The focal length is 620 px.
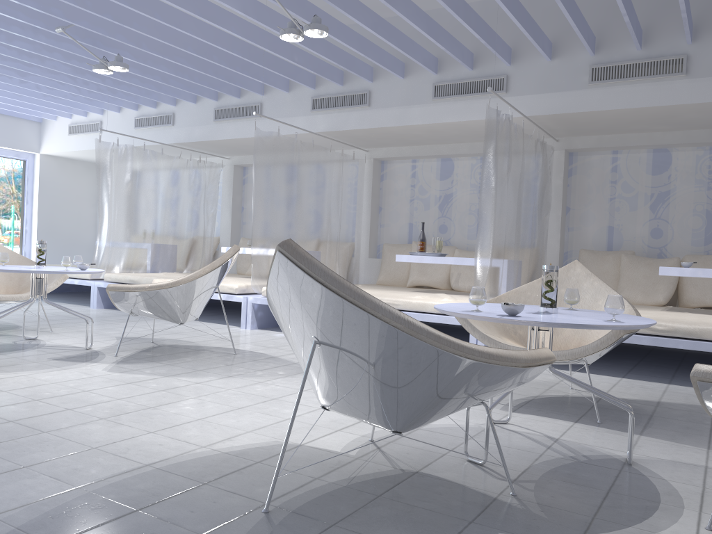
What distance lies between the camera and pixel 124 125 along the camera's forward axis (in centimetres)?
810

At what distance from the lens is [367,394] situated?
1.77 m

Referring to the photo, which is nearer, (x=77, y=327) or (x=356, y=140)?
(x=77, y=327)

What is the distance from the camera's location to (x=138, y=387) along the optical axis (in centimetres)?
312

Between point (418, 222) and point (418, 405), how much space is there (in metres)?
5.58

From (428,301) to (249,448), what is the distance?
106 inches

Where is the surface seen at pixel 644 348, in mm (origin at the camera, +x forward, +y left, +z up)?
(5690, -2666, -748)

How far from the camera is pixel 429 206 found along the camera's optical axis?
7.12 meters

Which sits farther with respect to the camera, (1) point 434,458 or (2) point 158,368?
(2) point 158,368

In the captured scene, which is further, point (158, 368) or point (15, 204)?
point (15, 204)

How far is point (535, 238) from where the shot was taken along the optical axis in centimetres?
570

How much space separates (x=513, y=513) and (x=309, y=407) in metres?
1.29

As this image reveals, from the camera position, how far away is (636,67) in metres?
5.05

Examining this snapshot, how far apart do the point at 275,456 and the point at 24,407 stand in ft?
4.08

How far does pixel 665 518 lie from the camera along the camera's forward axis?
5.89 ft

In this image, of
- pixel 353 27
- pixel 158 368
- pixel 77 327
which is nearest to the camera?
pixel 158 368

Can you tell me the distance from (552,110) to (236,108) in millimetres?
3582

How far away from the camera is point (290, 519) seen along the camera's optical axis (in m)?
1.66

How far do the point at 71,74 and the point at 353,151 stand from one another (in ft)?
10.1

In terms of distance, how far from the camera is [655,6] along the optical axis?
4.83 metres

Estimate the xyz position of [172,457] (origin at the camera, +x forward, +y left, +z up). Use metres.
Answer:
(2.11, 0.63, -0.65)

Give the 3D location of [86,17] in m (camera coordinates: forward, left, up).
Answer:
(4.98, 2.18, 2.01)

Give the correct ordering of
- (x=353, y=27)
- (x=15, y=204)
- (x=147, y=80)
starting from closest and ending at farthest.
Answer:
(x=353, y=27) < (x=147, y=80) < (x=15, y=204)
